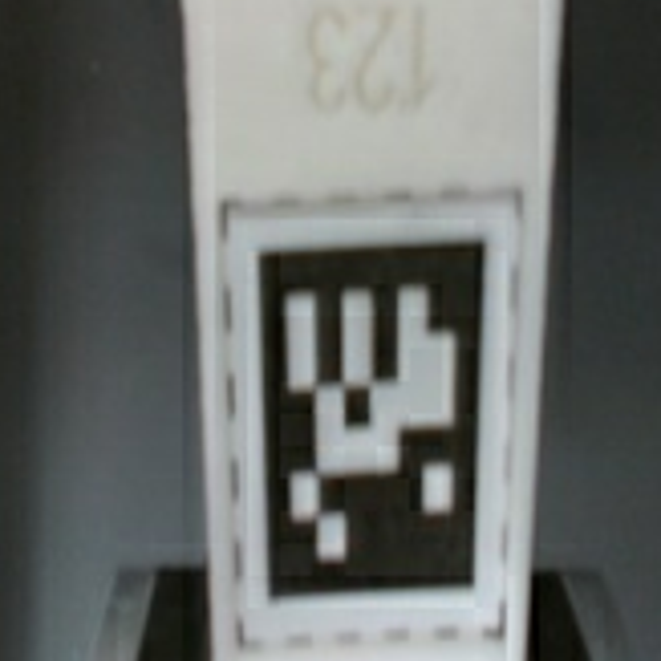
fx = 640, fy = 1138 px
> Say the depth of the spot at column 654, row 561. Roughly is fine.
153 mm
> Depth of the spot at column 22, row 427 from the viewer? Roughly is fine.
155 mm
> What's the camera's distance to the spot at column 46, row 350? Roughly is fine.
151 mm
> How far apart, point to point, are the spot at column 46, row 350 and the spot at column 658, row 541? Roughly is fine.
145 mm
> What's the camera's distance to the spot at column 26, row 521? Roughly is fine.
159 mm
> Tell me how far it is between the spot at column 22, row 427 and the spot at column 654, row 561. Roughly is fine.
151 mm
